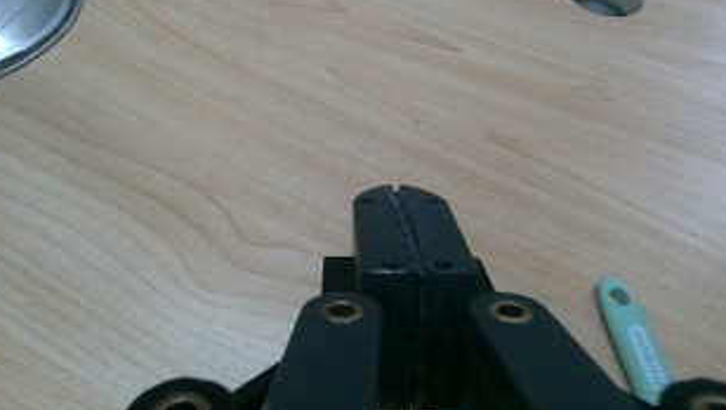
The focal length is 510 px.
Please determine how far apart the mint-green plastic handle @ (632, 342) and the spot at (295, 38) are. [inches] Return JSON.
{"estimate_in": 8.6}
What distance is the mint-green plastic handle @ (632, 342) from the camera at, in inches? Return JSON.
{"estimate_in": 7.4}
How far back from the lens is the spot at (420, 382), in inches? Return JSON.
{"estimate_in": 3.3}
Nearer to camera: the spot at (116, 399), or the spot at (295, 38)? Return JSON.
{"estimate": "spot at (116, 399)"}
